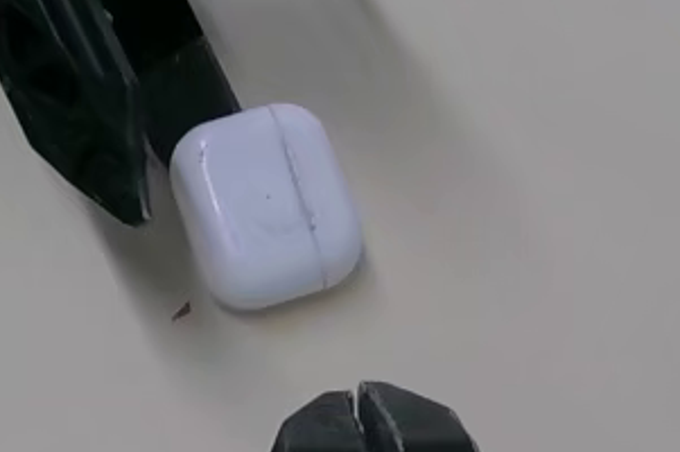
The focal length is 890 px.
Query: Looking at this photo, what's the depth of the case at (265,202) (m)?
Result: The camera is 0.232m from the case at (265,202).
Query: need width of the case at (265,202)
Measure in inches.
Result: That'd be about 1.7in.
